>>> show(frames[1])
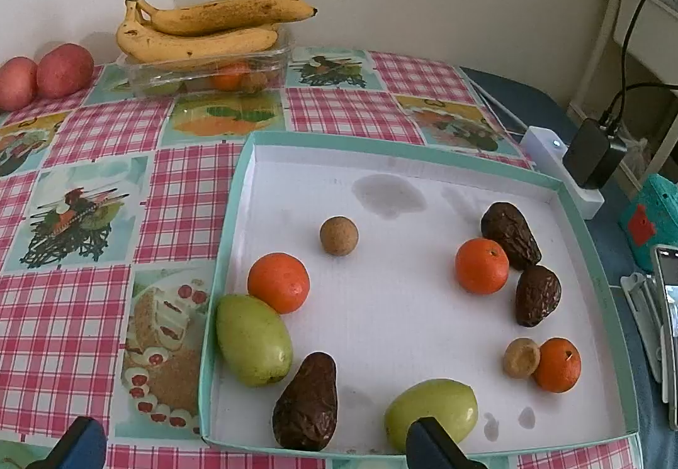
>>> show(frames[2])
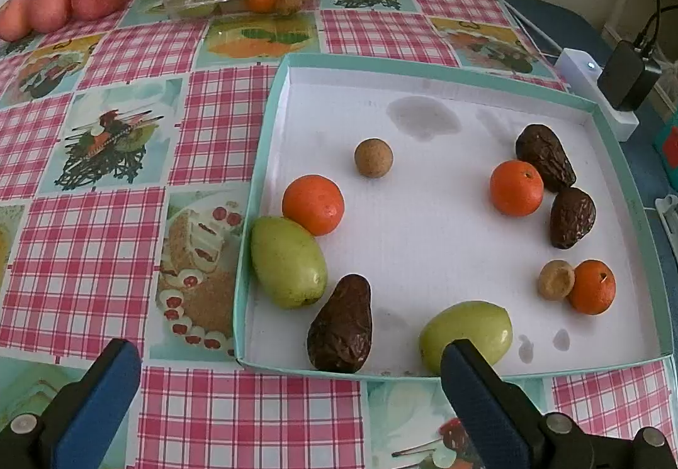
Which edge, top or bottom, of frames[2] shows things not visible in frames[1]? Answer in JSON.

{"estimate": "bottom"}

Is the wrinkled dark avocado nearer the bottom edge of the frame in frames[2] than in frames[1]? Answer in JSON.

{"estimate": "no"}

